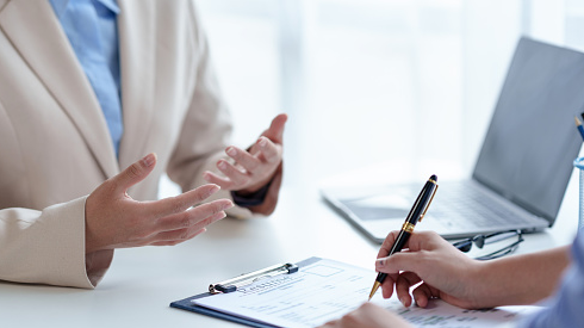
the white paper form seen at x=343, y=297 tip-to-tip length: 0.34 metres
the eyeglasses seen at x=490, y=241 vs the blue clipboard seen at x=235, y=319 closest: the blue clipboard
